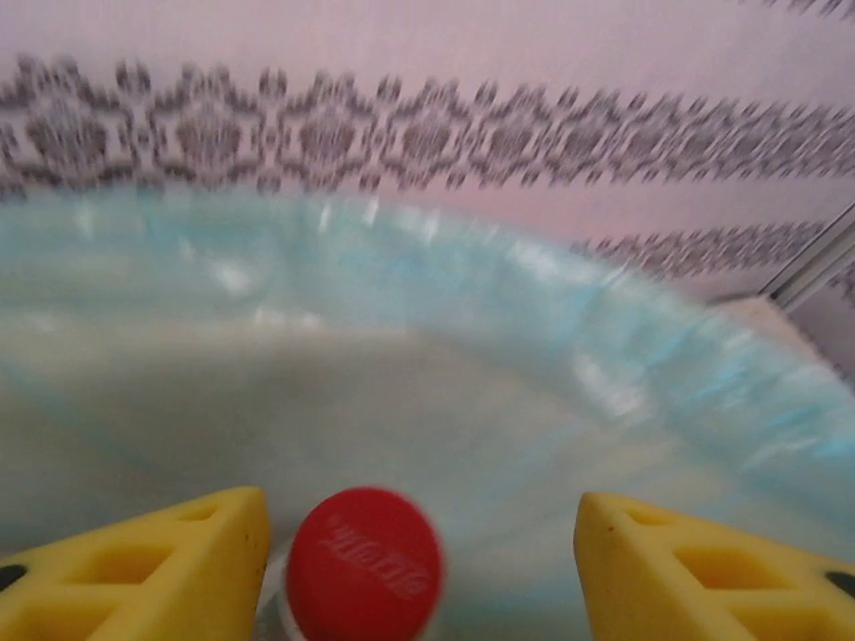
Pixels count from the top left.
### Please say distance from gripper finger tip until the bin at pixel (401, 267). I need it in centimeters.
5.0 cm

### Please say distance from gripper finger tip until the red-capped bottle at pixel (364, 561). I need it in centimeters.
1.7 cm

